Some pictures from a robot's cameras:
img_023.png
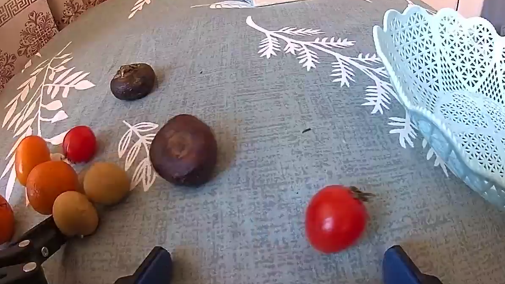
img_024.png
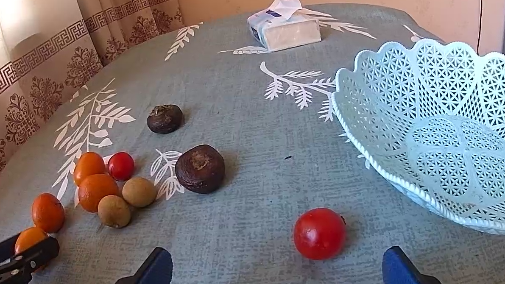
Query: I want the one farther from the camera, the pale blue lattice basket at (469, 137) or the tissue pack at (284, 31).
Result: The tissue pack, it's more distant.
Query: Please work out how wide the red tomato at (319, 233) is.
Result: Close to 2.9 cm.
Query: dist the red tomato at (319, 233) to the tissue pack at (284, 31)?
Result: 33.7 cm or so.
